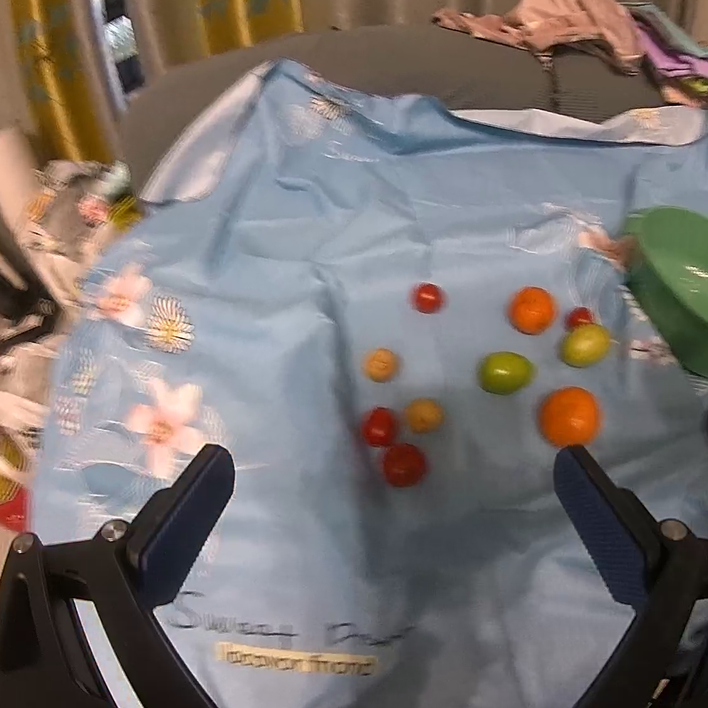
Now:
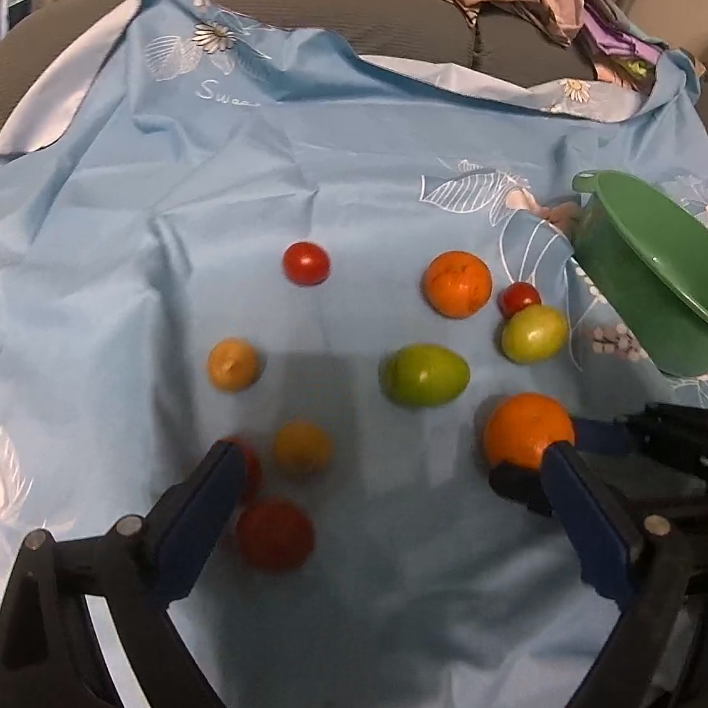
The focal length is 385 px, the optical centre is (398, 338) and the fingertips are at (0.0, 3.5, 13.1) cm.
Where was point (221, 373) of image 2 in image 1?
[373, 370]
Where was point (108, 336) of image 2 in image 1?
[292, 349]
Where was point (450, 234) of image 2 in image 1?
[532, 271]
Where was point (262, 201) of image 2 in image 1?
[395, 254]
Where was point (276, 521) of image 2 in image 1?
[404, 457]
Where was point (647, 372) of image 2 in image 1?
[674, 373]
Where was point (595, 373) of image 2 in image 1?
[631, 373]
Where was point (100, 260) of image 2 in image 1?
[281, 297]
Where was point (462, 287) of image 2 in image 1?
[533, 313]
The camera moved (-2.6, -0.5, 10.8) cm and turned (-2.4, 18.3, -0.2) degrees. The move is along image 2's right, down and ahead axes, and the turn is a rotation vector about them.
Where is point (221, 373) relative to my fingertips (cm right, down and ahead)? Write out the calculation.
Match in image 1: (373, 370)
Lens distortion: too large to triangulate
Estimated depth ≈ 16.6 cm
Right of the camera ≈ -8.3 cm
Down from the camera ≈ 1.6 cm
Offset = (right, down, depth) - fingertips = (-8.3, 1.6, 16.6) - (0.0, 3.5, 13.1) = (-8.3, -1.9, 3.5) cm
Between the fingers? no
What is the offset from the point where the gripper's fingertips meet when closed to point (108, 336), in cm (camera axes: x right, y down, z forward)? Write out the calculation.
Match in image 1: (292, 349)
Lens distortion: too large to triangulate
Estimated depth ≈ 15.8 cm
Right of the camera ≈ -15.1 cm
Down from the camera ≈ -0.1 cm
Offset = (right, down, depth) - fingertips = (-15.1, -0.1, 15.8) - (0.0, 3.5, 13.1) = (-15.1, -3.6, 2.7) cm
Between the fingers? no
